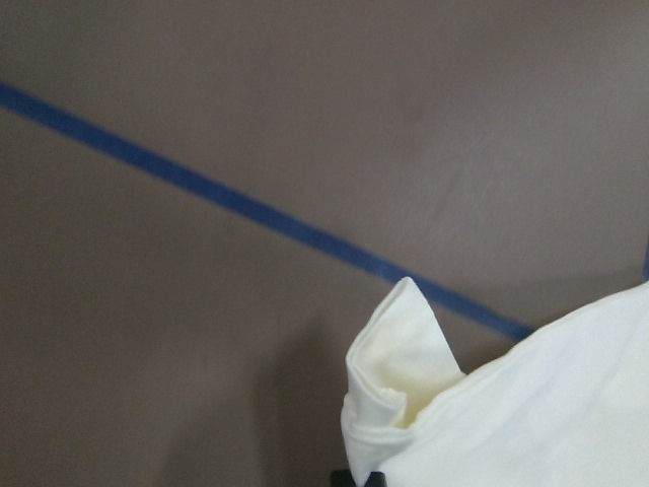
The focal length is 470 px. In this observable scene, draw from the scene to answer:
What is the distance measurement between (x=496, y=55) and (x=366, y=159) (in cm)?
12.1

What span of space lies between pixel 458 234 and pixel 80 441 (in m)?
0.210

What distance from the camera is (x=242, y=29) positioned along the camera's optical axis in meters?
0.254

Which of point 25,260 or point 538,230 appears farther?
point 538,230

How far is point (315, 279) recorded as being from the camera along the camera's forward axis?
23.8cm

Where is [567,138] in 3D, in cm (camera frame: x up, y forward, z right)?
(6.9, 30.1, 15.5)

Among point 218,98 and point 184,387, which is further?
point 218,98

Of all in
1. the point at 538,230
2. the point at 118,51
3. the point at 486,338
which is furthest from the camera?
the point at 538,230

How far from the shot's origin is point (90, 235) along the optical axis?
21.5cm

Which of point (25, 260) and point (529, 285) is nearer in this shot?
point (25, 260)

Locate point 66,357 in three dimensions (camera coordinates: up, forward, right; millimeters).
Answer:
(-48, 204, -112)

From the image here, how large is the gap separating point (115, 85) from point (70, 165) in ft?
0.150

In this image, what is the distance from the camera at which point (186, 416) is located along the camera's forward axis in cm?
21.2

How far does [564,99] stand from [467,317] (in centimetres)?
16.4

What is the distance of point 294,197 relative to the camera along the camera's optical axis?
0.795 feet

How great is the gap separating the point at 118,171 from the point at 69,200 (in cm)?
2.5

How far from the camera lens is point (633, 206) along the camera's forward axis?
1.004ft

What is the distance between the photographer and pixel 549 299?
0.897 ft

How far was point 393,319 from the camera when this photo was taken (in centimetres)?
20.1

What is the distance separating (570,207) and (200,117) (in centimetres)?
22.4

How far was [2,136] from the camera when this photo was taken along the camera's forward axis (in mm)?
213

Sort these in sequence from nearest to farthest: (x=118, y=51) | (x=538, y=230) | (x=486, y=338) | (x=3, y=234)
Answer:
(x=3, y=234) < (x=118, y=51) < (x=486, y=338) < (x=538, y=230)

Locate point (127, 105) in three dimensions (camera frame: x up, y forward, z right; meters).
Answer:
(0.069, 0.230, -0.096)
